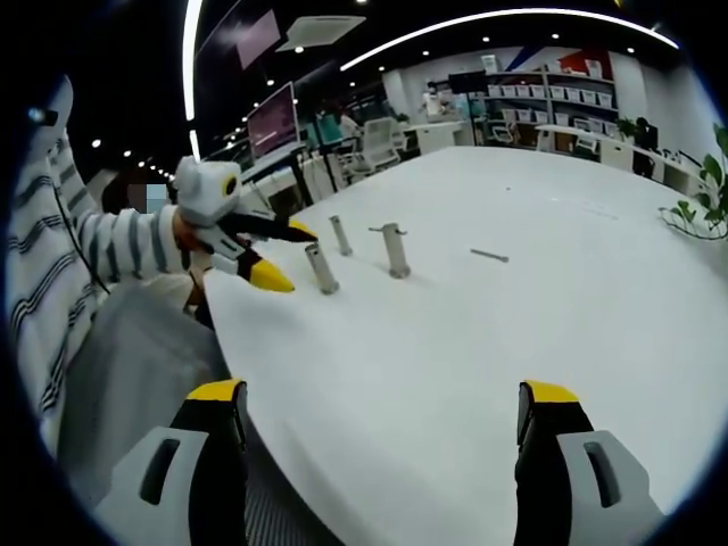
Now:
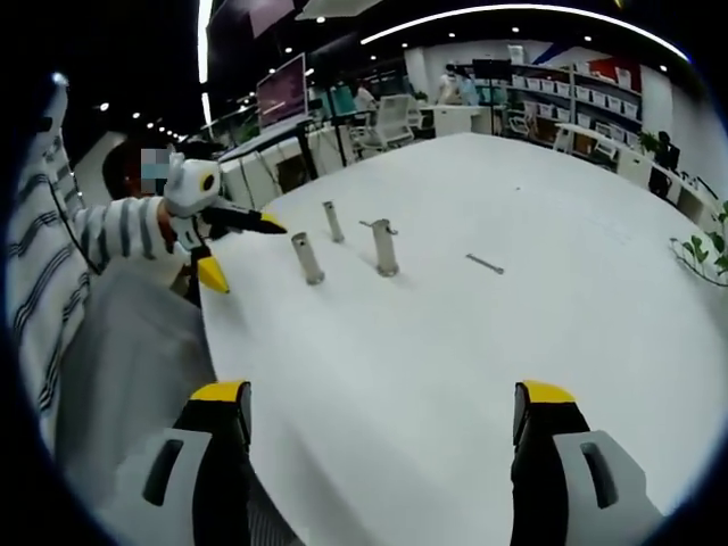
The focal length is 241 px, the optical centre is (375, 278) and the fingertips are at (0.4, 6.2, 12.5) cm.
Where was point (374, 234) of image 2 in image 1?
[385, 238]
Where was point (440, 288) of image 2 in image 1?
[451, 282]
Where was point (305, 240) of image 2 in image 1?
[318, 249]
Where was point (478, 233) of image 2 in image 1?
[478, 231]
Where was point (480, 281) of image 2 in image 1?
[486, 273]
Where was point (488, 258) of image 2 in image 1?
[491, 250]
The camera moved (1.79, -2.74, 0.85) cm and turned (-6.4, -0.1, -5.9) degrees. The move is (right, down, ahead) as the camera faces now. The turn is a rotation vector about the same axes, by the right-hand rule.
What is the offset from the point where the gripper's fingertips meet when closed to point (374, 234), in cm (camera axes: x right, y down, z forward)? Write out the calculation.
In image 1: (385, 238)
Lens distortion: small
With the camera's turn undone = (385, 238) rotated by (6.4, 0.1, 5.9) degrees = (391, 211)
Disparity in y = 211 - 234 = -23 px
Pixels from centre = 211 - 278 = -67 px
Depth = (focal length * move down - pixels from centre * move ahead) / disparity = (241 * (-2.74) - (-67) * 0.85) / (-23) = (-660.34 - (-56.95)) / (-23) = -603.39 / (-23) = 26.2 cm
Right of the camera = (x - centre x) * depth / focal length = (374 - 375) * 26.2 / 241 = -0.1 cm
Down from the camera = (y - centre y) * depth / focal length = (234 - 278) * 26.2 / 241 = -4.8 cm
From the fingertips = (right, down, depth) - fingertips = (-0.1, -4.8, 26.2) - (0.4, 6.2, 12.5) = (-0.5, -11.0, 13.7) cm
Between the fingers? no
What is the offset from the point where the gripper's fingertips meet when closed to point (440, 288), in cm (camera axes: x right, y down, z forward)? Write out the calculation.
In image 1: (451, 282)
Lens distortion: small
With the camera's turn undone = (451, 282) rotated by (6.4, 0.1, 5.9) degrees = (452, 263)
Disparity in y = 263 - 288 = -25 px
Pixels from centre = 263 - 278 = -15 px
Depth = (focal length * move down - pixels from centre * move ahead) / disparity = (241 * (-2.74) - (-15) * 0.85) / (-25) = (-660.34 - (-12.75)) / (-25) = -647.59 / (-25) = 25.9 cm
Right of the camera: about 7.2 cm
Down from the camera: about 1.1 cm
From the fingertips = (right, down, depth) - fingertips = (7.2, 1.1, 25.9) - (0.4, 6.2, 12.5) = (6.8, -5.1, 13.4) cm
Between the fingers? no
